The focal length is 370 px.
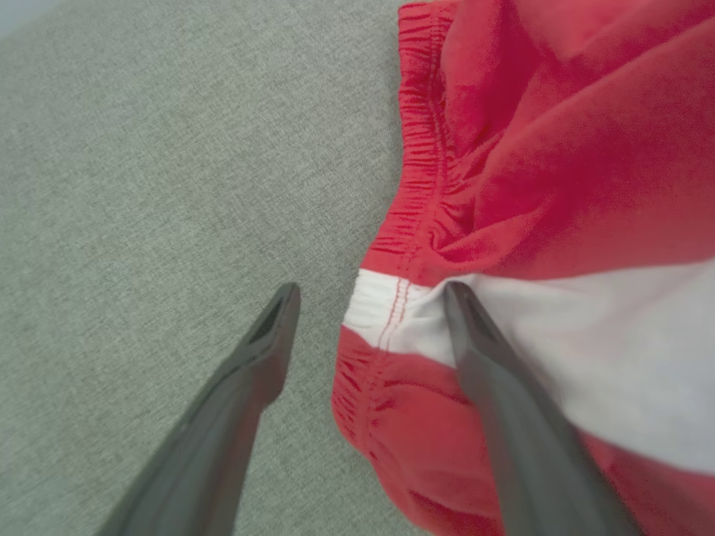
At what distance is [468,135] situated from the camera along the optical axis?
127 mm

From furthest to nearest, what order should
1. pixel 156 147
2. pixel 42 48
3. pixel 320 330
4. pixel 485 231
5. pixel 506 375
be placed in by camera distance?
pixel 42 48 → pixel 156 147 → pixel 320 330 → pixel 485 231 → pixel 506 375

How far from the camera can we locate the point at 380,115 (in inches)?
6.37

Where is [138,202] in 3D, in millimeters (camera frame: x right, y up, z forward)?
(-91, 27, 154)

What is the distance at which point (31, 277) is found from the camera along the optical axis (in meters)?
0.147

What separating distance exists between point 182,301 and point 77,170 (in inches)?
3.13

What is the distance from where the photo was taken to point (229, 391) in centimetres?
7.2

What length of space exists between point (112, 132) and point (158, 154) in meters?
0.027

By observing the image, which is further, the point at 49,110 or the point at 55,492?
the point at 49,110

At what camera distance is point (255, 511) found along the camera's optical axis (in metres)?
0.126

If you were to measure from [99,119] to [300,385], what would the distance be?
150 millimetres

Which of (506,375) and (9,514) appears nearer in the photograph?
(506,375)

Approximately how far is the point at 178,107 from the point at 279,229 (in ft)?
0.251

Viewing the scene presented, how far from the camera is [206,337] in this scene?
0.139 meters

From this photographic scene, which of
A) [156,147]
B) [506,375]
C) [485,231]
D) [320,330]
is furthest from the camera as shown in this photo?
[156,147]

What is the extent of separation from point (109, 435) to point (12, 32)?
0.719ft

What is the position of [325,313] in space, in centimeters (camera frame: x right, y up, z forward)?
(-1.2, -1.8, 14.1)

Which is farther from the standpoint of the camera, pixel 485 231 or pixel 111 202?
pixel 111 202

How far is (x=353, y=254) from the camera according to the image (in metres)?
0.146

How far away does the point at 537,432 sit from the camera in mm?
62

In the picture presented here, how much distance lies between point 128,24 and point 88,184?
9.1 centimetres

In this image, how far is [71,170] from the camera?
160mm

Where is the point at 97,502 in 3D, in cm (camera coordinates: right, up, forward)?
(-9.5, -8.5, 12.6)
